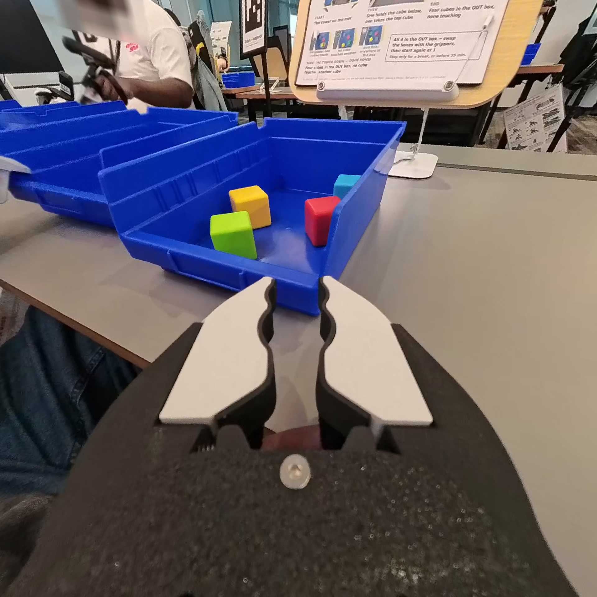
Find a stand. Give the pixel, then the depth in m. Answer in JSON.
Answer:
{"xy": [397, 48], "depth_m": 0.373}

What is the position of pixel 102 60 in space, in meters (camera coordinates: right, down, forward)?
(-0.633, -0.768, 0.809)

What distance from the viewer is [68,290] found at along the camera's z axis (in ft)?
0.850

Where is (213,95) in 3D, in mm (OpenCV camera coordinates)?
(-414, -985, 1216)

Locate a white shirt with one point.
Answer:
(145, 58)

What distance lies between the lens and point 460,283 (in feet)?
0.803

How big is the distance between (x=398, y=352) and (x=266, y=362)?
43mm

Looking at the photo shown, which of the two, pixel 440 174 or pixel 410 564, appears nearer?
pixel 410 564

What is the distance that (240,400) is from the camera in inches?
2.61

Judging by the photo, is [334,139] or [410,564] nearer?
[410,564]

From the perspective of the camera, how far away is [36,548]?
0.144ft

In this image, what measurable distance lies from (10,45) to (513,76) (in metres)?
4.383

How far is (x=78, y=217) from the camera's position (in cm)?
35.0

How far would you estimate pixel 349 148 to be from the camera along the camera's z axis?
36.1 cm

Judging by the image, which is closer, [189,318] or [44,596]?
[44,596]

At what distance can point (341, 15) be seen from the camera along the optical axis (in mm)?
395

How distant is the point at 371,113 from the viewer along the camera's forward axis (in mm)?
2070

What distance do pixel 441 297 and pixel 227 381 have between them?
0.734ft

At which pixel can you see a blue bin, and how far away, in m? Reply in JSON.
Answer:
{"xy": [181, 255], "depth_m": 0.211}

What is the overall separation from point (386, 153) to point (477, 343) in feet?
0.610
